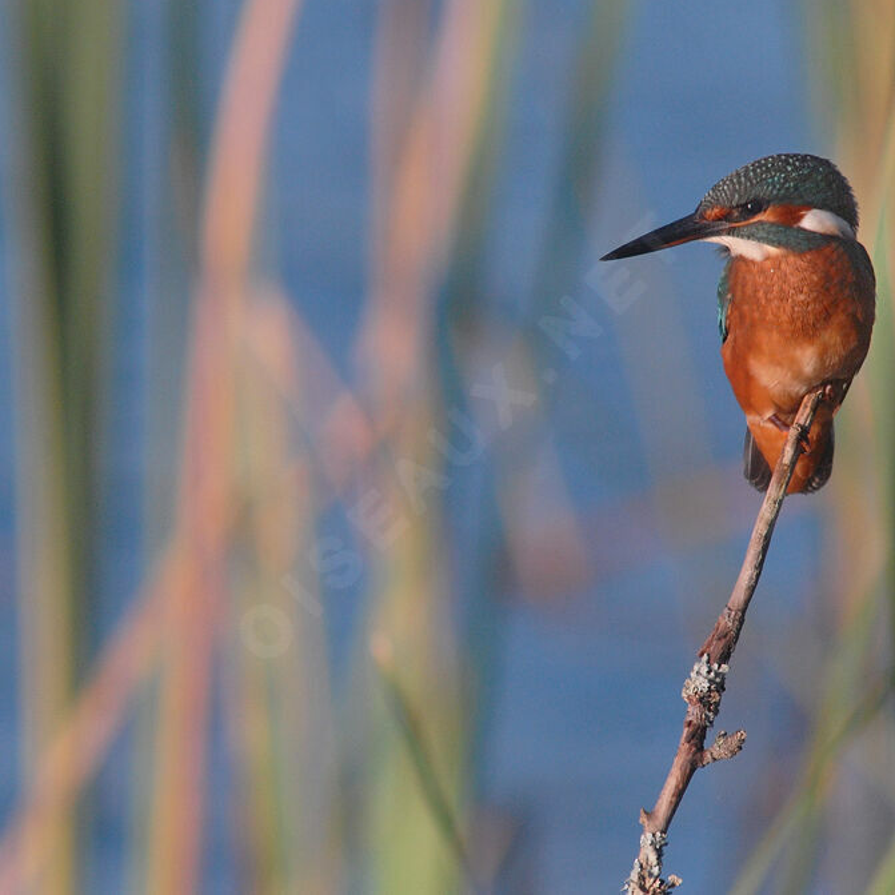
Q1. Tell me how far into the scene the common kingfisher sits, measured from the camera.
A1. 27.1 inches

